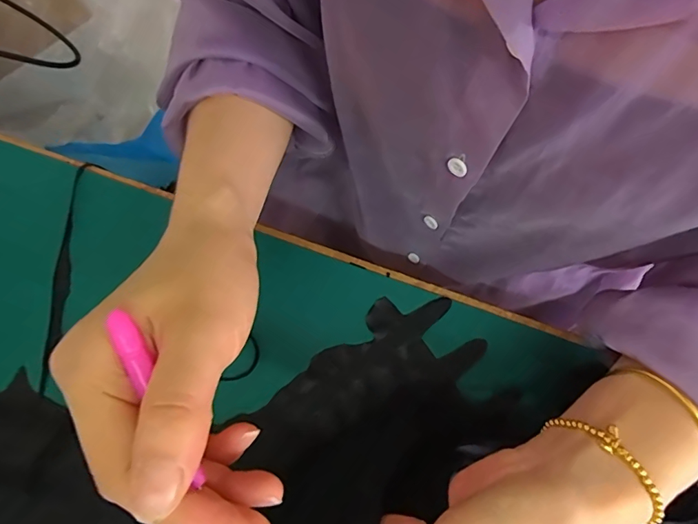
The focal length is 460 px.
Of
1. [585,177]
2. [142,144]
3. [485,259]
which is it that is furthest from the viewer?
[142,144]

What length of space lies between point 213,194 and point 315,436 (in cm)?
18.3

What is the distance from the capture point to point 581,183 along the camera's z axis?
214 millimetres

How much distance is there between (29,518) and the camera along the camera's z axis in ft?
0.984

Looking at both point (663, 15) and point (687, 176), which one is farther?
point (687, 176)

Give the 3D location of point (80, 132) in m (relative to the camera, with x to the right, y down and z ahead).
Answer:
(-0.619, -0.300, 1.060)

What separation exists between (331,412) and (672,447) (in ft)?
0.629

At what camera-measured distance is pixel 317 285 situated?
0.361 metres

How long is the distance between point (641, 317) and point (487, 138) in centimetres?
12.1

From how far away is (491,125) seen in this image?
214 millimetres

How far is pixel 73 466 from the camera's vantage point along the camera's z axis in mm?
307

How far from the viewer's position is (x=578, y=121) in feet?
0.610

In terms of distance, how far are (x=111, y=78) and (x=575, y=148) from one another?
44.76 inches

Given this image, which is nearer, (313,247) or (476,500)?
(476,500)

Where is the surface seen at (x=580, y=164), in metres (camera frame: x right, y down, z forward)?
(0.104, -0.044, 0.205)

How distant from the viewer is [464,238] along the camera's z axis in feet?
1.078

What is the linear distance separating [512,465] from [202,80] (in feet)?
0.820

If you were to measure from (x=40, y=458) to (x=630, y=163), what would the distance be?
1.267ft

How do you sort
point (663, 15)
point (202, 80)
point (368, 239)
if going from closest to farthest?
point (663, 15) → point (202, 80) → point (368, 239)

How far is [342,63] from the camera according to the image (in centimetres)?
24.4

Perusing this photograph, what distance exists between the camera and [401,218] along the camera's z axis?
0.369 metres

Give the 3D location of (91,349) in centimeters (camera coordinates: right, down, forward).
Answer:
(-8.4, 2.9, 15.0)

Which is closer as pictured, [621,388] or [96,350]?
[96,350]
